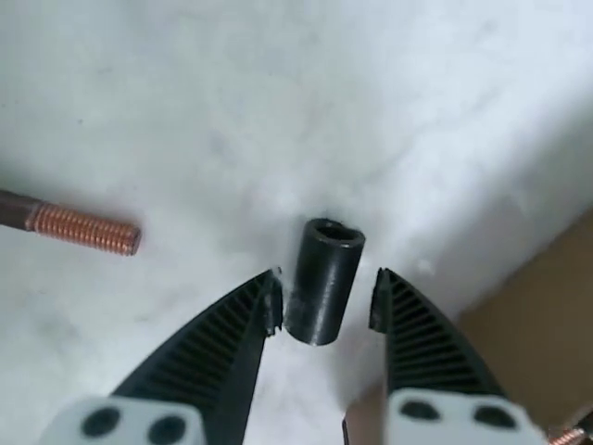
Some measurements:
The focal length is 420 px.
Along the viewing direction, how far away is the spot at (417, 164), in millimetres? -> About 112 mm
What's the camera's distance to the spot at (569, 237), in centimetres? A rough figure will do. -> About 12 cm
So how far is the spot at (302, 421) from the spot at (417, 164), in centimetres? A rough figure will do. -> About 9 cm
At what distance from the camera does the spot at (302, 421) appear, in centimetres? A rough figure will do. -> About 14 cm
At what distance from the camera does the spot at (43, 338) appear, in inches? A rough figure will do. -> About 5 in
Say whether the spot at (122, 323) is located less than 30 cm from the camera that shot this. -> Yes
